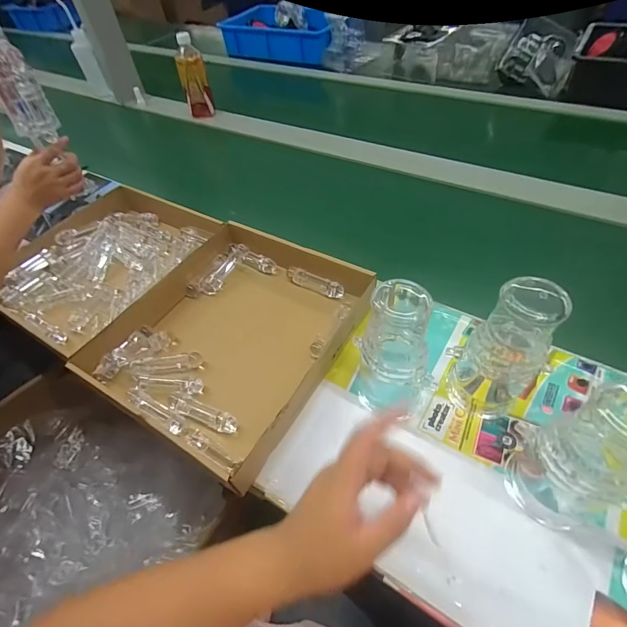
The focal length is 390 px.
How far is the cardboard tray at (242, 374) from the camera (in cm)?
53.3
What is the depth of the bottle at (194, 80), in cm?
99.6
